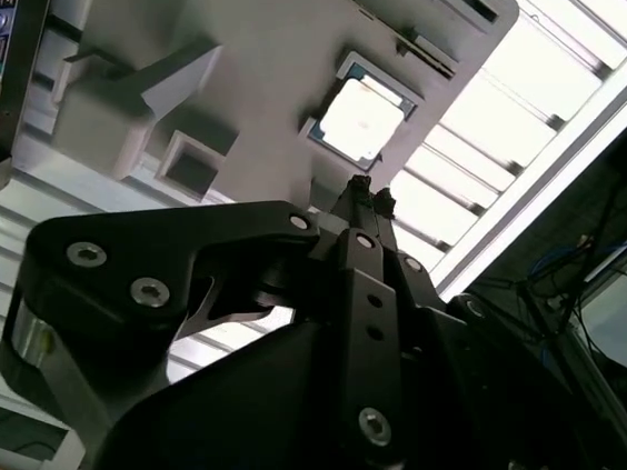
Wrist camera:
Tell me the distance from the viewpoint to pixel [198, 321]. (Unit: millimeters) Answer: around 102 millimeters
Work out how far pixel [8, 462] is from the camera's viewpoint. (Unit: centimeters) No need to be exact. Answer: around 82 centimeters
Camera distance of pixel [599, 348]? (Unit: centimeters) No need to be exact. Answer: around 134 centimeters
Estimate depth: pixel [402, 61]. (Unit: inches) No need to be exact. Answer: around 11 inches
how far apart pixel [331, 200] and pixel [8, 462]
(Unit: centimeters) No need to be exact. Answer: around 89 centimeters
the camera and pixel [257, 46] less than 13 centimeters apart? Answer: no
